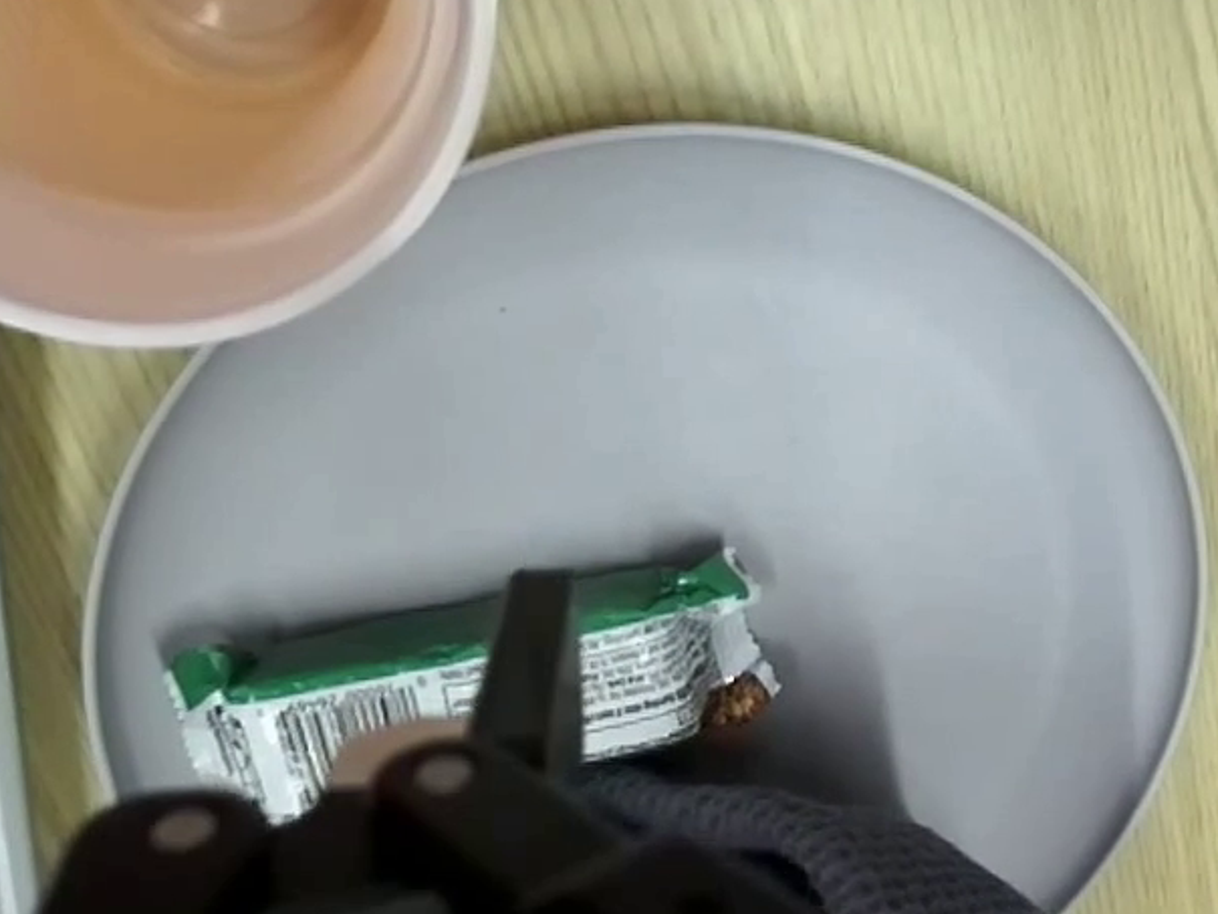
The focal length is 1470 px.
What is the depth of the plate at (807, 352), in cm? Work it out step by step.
Physical span ≈ 24.7 cm
Opposite edges: (147, 423), (1201, 558)
Span in the image = √((1201 - 147)² + (558 - 423)²) = 1063 px
Distance = focal length × physical span / span in the image = 1470 × 24.7 / 1063 = 34.2 cm
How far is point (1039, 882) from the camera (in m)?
0.40
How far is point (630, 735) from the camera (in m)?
0.34
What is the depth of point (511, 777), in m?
0.11
